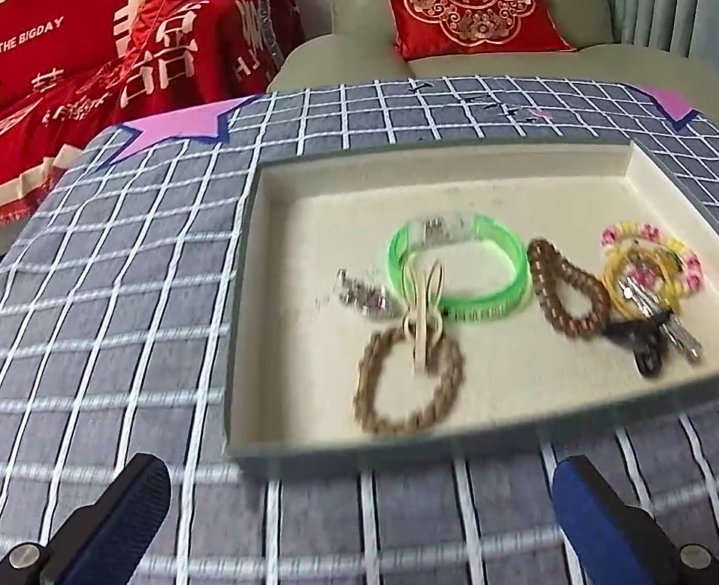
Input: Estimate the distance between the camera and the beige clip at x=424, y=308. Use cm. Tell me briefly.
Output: 22.4 cm, roughly.
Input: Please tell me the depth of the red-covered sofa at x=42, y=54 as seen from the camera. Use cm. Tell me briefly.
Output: Close to 114.0 cm.
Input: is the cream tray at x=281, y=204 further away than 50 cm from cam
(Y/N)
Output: N
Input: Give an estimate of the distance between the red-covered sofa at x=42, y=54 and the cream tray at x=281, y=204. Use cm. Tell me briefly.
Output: That's roughly 151.8 cm.
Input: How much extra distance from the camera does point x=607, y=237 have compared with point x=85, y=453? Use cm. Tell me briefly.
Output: 6.3 cm farther.
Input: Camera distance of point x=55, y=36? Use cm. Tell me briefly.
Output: Roughly 112.3 cm.
